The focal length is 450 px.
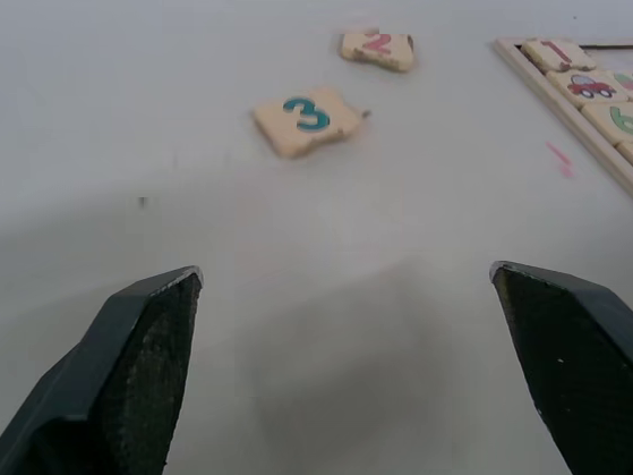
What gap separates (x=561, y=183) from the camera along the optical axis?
0.183m

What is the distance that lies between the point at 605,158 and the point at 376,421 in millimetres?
161

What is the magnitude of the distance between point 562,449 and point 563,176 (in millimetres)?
139

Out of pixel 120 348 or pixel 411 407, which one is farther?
pixel 411 407

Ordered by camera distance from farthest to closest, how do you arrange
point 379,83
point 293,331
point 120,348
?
point 379,83
point 293,331
point 120,348

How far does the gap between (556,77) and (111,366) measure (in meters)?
0.243

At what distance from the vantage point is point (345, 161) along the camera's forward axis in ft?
0.548

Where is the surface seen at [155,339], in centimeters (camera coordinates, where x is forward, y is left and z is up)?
(7.3, 2.7, -1.7)

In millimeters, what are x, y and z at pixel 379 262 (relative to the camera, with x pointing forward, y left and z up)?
(141, -20, -8)

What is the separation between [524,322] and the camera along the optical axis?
0.090 meters

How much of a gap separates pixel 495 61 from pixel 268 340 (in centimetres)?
19.9

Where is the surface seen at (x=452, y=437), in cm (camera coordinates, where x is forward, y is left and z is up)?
(11.0, -3.3, -4.9)

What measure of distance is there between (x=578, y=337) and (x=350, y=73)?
162mm

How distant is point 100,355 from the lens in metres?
0.061

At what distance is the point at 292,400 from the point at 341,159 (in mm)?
91

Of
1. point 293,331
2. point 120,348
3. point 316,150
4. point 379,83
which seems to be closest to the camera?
point 120,348

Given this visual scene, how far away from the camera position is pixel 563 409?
77 millimetres

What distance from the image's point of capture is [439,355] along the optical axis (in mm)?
124

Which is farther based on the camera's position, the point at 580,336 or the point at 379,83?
the point at 379,83

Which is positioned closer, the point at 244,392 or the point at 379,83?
the point at 244,392

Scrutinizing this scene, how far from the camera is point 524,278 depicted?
9.0cm

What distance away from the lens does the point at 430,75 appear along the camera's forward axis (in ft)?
0.708

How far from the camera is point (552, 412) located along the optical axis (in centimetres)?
8.0
